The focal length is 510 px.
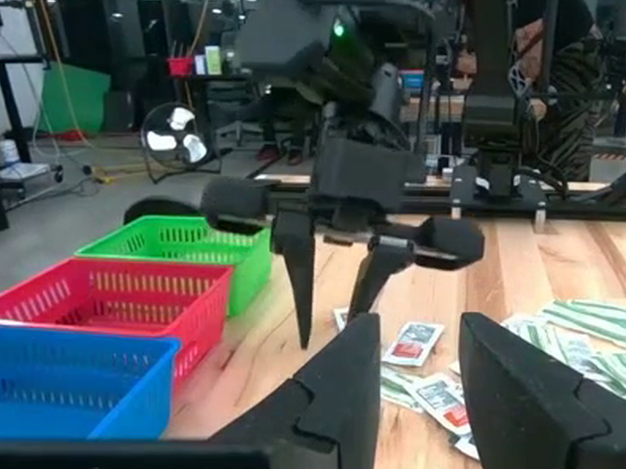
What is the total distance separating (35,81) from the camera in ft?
15.266

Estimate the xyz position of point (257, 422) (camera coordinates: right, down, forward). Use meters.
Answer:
(-0.007, 0.023, 0.062)

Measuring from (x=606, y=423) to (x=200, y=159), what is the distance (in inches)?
156.66

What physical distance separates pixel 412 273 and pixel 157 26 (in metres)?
4.637

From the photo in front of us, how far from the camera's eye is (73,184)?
417.5 cm

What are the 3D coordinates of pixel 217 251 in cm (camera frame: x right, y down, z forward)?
(-9.5, 1.7, 54.3)

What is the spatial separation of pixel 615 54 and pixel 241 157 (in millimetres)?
3235

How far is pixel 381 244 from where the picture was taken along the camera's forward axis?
13.69 inches

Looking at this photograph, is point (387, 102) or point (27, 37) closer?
point (387, 102)

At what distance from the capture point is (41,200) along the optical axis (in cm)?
405.7

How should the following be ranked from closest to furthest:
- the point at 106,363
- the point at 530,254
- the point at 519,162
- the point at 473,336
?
the point at 473,336, the point at 106,363, the point at 530,254, the point at 519,162

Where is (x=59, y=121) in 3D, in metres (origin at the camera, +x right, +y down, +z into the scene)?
(-2.183, -0.982, 4.776)

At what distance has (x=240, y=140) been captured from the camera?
15.362 ft

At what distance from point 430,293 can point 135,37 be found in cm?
476.8

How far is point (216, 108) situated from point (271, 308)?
13.529 feet

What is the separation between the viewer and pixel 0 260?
9.736ft

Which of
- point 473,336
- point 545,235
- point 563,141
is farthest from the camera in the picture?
point 563,141

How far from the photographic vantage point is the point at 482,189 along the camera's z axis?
0.663 meters

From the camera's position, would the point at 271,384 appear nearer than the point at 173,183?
Yes

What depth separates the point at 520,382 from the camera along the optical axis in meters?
0.070

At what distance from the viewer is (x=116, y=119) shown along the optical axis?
15.924ft

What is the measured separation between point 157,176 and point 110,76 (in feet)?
4.198

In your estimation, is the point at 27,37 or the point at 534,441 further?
the point at 27,37
